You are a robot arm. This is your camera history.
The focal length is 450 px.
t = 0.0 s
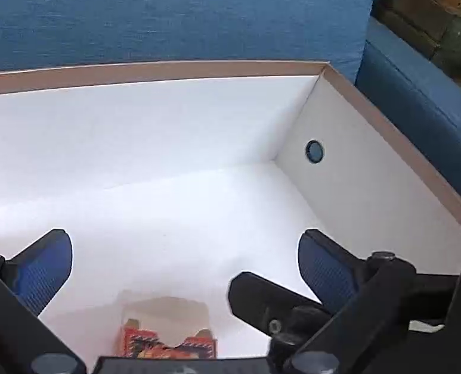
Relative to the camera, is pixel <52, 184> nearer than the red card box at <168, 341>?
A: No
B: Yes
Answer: A
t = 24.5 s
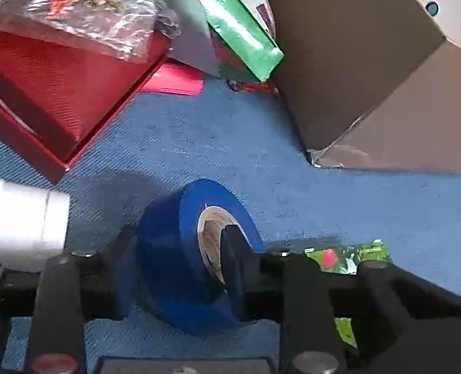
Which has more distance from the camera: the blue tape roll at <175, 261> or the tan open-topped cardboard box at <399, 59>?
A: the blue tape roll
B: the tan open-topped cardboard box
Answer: B
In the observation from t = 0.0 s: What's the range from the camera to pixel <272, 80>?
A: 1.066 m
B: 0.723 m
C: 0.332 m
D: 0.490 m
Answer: C
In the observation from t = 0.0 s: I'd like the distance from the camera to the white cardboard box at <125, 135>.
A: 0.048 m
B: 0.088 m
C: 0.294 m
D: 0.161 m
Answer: C
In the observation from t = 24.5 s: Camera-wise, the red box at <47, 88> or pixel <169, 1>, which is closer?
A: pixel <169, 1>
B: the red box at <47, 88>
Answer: B
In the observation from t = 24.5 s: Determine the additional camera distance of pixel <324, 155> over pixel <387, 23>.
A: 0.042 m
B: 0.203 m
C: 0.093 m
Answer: A
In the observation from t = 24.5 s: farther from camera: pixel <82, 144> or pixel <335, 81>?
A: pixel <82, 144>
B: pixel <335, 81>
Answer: B
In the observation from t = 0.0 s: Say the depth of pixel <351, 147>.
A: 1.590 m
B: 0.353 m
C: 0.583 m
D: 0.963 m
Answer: B
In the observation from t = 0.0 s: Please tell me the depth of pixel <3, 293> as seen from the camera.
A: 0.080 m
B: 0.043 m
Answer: A
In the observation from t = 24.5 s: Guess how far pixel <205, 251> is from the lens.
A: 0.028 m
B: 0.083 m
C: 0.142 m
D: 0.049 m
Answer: C
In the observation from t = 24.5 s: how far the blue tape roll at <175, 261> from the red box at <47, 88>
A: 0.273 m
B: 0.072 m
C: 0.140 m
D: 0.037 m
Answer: B
